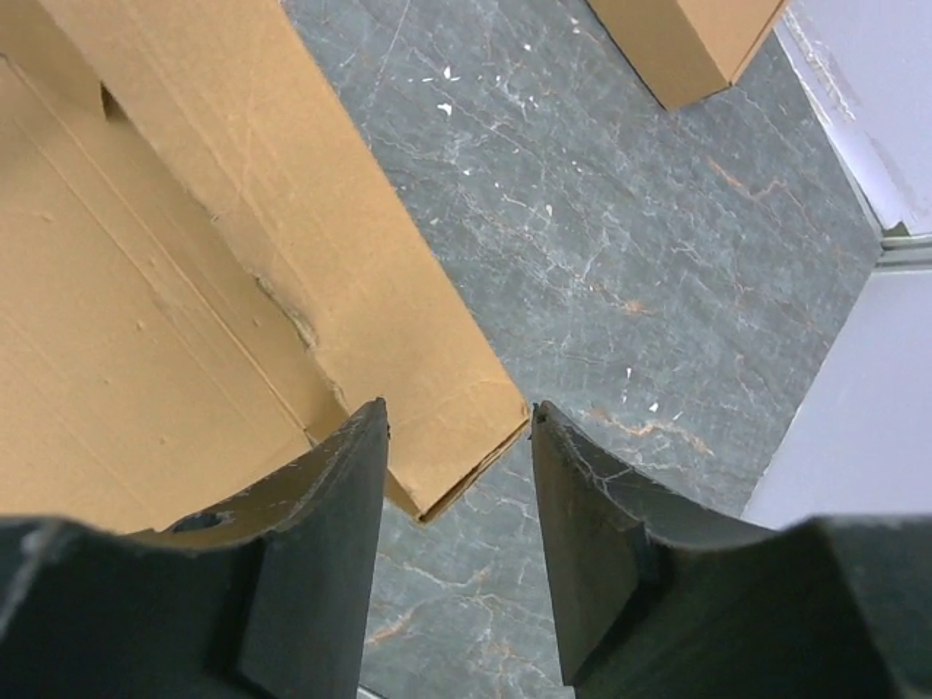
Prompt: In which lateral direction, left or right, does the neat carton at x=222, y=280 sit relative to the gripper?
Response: Left

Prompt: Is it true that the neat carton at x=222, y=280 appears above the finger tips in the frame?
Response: Yes

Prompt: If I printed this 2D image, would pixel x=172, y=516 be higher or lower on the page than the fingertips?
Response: Lower

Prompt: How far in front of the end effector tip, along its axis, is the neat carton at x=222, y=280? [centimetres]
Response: Approx. 16.5 centimetres

